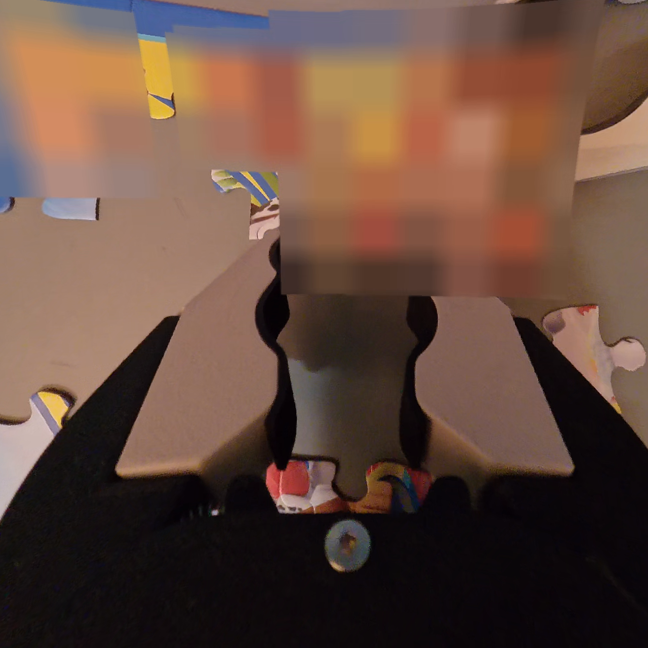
i need the depth for the point at (521, 454) Answer: 6.6 centimetres.
The point at (145, 416) or the point at (386, 464), which one's closer? Answer: The point at (145, 416).
What's the camera's distance to the point at (178, 399)? Answer: 7.9 centimetres.
